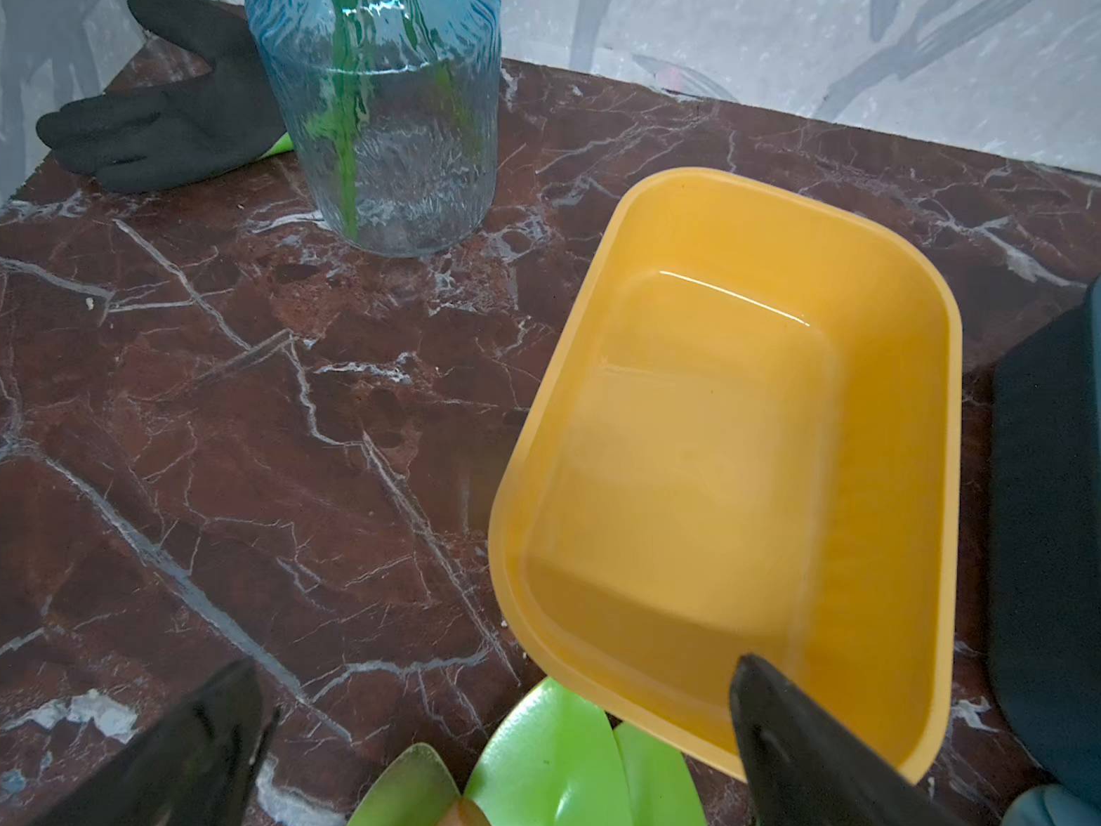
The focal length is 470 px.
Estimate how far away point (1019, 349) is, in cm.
26.3
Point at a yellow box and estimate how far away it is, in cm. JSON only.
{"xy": [732, 447], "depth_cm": 25.7}
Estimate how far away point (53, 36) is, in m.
0.38
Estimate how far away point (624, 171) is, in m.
0.34
